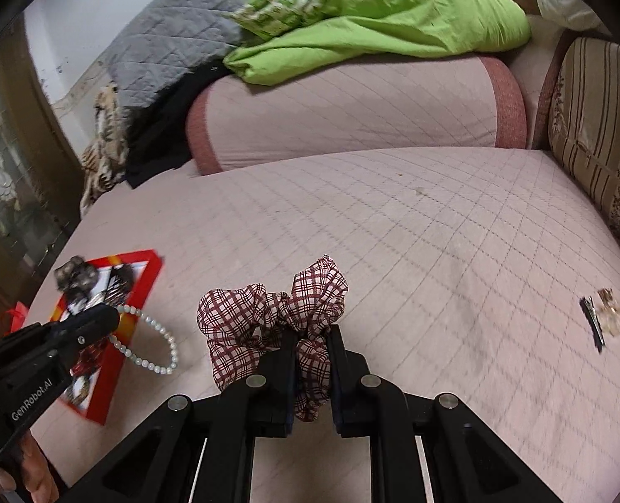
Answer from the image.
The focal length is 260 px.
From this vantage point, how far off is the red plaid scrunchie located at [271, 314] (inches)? 4.5 in
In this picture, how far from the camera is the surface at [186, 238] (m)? 0.381 m
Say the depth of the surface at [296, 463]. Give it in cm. 14.5 cm
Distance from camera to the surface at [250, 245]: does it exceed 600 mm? no
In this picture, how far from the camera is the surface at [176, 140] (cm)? 59.3 cm
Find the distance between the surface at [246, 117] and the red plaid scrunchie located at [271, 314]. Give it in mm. 499 mm
